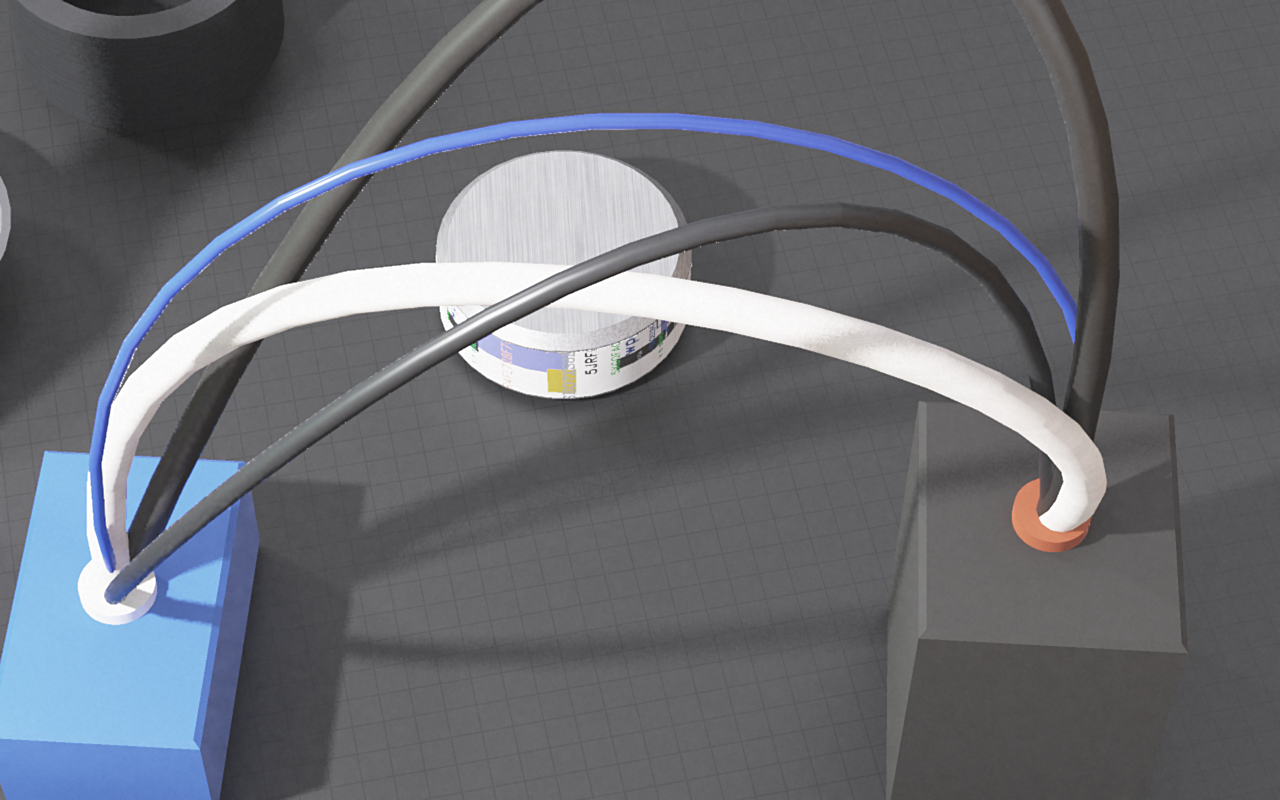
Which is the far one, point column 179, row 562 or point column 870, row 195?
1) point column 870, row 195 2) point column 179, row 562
1)

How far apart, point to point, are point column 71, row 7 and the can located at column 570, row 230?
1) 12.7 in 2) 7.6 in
2)

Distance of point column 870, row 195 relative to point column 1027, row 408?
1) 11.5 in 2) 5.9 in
1)

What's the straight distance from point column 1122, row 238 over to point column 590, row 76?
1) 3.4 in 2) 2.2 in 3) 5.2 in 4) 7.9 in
4)

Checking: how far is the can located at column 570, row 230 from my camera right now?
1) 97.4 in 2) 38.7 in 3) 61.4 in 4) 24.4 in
2)

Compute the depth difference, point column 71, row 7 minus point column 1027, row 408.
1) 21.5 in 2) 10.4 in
2)

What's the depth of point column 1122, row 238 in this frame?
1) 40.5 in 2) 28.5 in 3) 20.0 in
1)

